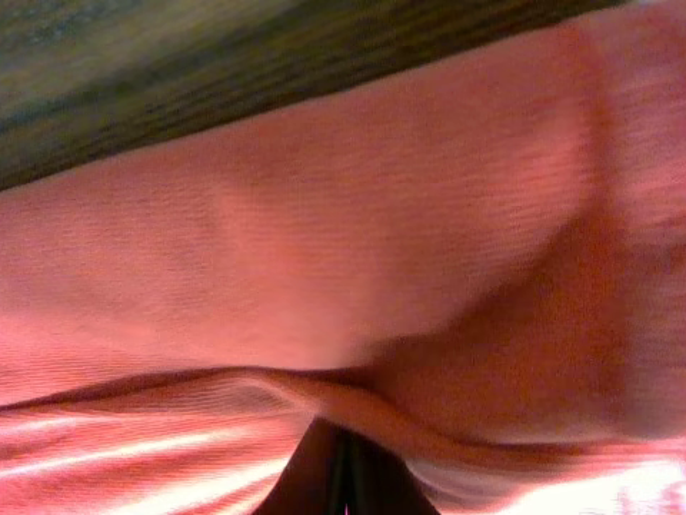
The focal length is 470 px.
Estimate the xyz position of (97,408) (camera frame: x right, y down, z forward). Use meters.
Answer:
(-0.060, 0.037, 0.114)

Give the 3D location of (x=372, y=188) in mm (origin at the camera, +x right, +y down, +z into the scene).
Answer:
(5, -11, 76)

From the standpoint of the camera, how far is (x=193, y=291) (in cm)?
9.2

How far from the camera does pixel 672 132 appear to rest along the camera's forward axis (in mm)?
65

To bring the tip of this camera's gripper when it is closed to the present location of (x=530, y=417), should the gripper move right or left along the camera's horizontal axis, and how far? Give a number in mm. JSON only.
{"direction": "right", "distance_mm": 35}

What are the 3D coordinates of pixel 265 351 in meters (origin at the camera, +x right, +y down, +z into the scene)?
(-0.016, 0.020, 0.098)

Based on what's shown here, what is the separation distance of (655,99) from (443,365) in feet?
0.184

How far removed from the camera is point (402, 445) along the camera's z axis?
9.0 centimetres

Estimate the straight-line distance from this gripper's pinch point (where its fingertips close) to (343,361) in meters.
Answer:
0.013

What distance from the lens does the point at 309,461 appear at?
0.067m

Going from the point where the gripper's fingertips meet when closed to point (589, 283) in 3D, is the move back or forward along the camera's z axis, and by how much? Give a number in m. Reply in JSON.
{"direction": "back", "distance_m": 0.018}

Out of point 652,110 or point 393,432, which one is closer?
point 652,110

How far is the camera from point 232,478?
12.0 centimetres

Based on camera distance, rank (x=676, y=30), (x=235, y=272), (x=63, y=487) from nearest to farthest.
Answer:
(x=676, y=30), (x=235, y=272), (x=63, y=487)

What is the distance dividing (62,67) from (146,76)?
1.5 cm

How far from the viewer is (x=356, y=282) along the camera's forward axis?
0.086m

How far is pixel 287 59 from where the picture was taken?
0.239ft

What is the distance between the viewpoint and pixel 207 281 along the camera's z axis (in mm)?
90

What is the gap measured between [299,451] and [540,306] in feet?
0.155

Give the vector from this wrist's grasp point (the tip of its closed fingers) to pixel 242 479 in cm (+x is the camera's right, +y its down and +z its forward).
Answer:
(-2.6, 2.3, 2.5)

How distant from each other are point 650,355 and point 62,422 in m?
0.132

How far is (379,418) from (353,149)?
0.170 feet

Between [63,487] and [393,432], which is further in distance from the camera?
[63,487]

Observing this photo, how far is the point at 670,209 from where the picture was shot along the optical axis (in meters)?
0.069

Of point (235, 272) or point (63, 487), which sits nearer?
point (235, 272)

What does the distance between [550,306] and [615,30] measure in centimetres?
4.3

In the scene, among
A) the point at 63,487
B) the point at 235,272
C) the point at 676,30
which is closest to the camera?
the point at 676,30
